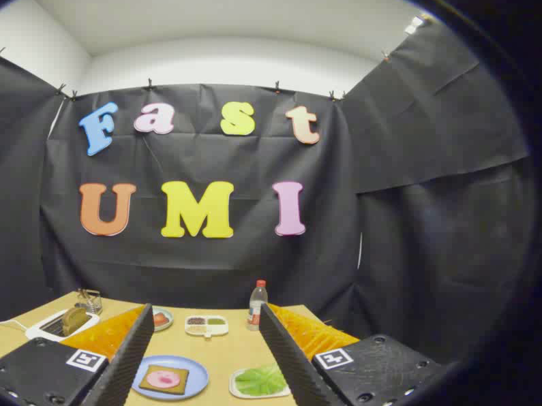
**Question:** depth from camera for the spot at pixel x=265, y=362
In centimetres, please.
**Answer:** Maybe 47.6 cm.

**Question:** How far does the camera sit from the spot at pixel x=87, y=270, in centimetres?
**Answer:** Somewhere near 75.1 cm.

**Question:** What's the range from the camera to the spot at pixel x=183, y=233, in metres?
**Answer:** About 0.985 m from the camera.

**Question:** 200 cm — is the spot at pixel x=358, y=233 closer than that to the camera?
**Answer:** yes

